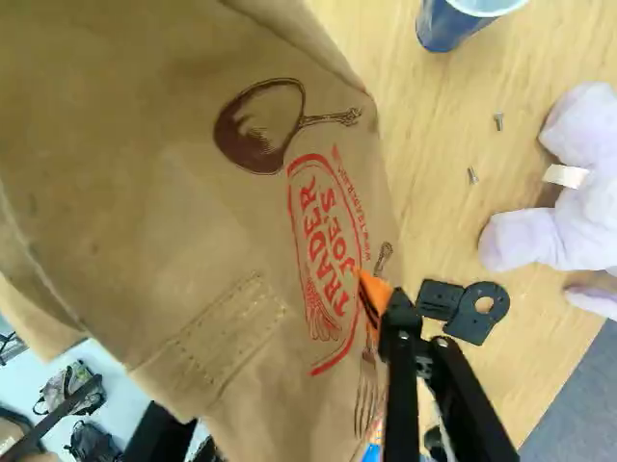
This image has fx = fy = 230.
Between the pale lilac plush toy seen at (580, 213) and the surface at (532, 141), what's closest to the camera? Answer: The nearer one is the pale lilac plush toy seen at (580, 213).
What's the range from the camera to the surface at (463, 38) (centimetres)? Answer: Estimated at 24 centimetres.
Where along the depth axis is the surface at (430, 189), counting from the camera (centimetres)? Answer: Looks like 32 centimetres.
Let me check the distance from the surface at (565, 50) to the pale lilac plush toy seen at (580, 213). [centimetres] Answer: The distance is about 20 centimetres.
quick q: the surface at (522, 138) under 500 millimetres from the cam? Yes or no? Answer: yes
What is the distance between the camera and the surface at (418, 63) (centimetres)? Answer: 28 centimetres from the camera.
